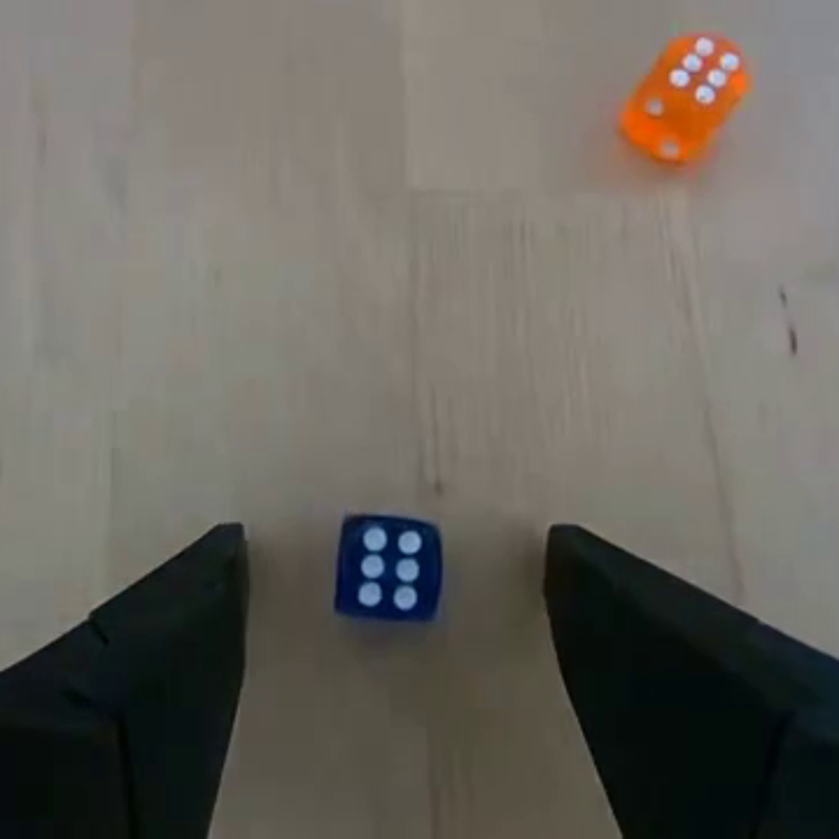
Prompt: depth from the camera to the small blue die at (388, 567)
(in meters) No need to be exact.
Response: Around 0.11 m

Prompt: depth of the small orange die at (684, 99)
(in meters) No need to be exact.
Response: Around 0.12 m

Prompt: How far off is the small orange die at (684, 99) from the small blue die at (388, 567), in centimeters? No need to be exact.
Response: Around 9 cm

